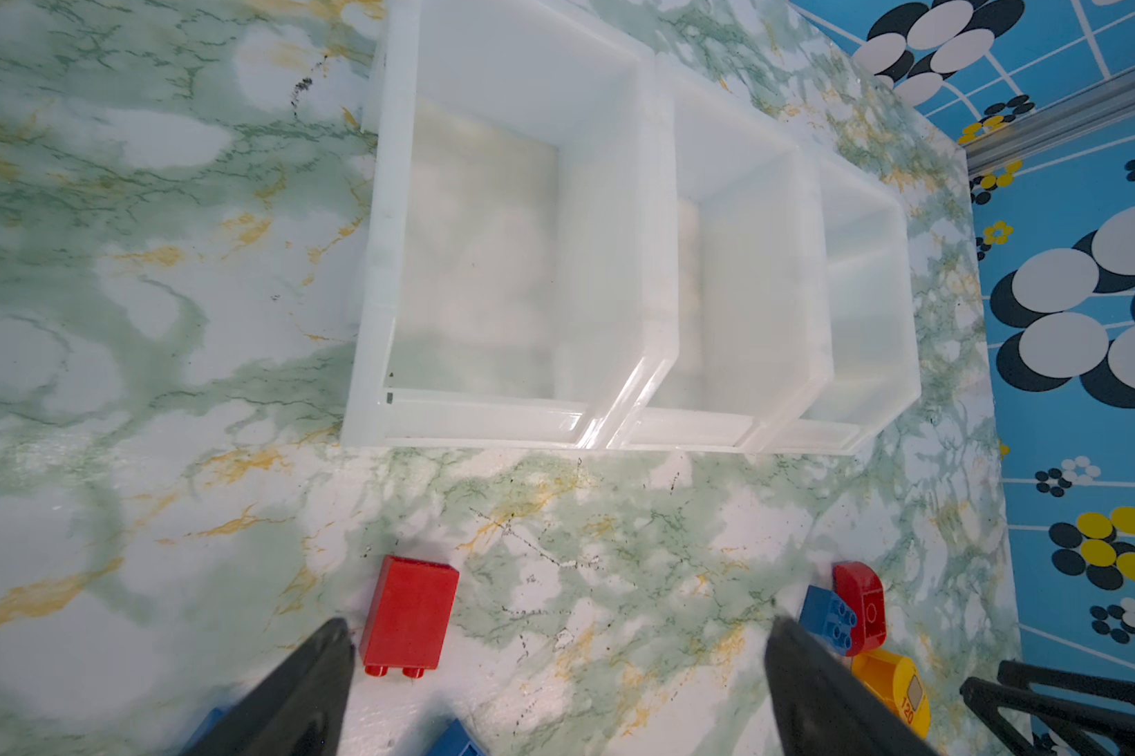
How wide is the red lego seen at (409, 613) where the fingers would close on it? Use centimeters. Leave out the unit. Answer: 3.4
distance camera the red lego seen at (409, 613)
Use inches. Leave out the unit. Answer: 7.9
